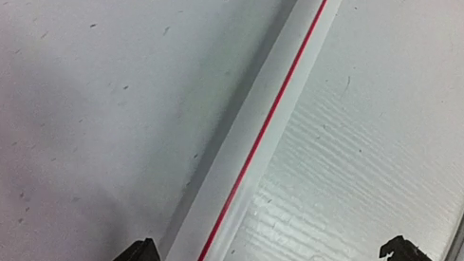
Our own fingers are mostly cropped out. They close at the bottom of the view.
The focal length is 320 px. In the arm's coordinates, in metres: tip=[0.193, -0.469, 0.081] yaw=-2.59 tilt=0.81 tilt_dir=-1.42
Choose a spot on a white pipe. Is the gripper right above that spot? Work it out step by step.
White pipe: at (213, 219)
Spot straight below the gripper: (228, 232)
Gap right in the picture ≈ -0.007 m
Gap up in the picture ≈ 0.007 m
Picture right, in the arm's axes = (cos(yaw), sin(yaw)) = (cos(-2.59), sin(-2.59)) = (-0.852, -0.524)
Picture up, in the arm's axes = (-sin(yaw), cos(yaw)) = (0.524, -0.852)
Move = gap right × picture right + gap up × picture up = -0.007 × (-0.852, -0.524) + 0.007 × (0.524, -0.852) = (0.010, -0.002) m
Goal = tip + move = (0.193, -0.469) + (0.010, -0.002) = (0.203, -0.471) m
Length of the move = √(0.010² + (-0.002)²) = 0.010 m
Lined up (within 0.02 m)? 0.010 < 0.02, so yes
